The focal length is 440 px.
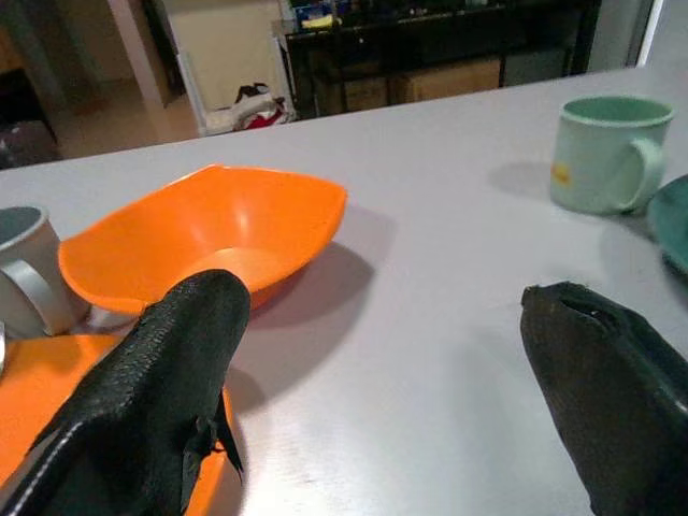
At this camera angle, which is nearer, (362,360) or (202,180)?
(362,360)

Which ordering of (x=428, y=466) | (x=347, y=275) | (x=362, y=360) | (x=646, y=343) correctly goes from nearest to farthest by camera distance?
(x=646, y=343) → (x=428, y=466) → (x=362, y=360) → (x=347, y=275)

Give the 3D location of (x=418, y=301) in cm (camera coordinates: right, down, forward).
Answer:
(4.7, 2.9, 29.1)

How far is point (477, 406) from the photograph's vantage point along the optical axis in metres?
0.221

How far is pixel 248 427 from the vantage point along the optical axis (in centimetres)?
22.7

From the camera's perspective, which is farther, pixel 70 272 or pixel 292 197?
pixel 292 197

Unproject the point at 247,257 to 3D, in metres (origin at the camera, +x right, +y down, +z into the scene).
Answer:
(-0.080, 0.000, 0.349)

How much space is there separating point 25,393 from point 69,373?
0.024 meters

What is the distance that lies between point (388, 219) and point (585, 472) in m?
0.308

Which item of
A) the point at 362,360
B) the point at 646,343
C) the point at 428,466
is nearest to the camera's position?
the point at 646,343

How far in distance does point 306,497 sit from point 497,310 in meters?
0.157

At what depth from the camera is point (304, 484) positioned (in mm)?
200

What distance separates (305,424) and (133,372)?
0.583 feet

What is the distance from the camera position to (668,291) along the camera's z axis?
0.897 feet

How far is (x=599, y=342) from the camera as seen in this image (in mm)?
73

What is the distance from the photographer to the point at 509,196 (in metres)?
0.389

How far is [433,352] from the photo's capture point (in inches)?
10.00

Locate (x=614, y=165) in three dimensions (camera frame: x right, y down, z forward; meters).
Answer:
(0.203, -0.070, 0.332)

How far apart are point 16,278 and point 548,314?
293 millimetres

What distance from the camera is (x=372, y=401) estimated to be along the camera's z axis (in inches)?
9.14

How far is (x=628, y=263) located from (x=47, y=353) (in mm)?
381

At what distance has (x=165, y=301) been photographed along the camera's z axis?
79 mm

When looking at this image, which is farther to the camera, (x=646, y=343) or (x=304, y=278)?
(x=304, y=278)
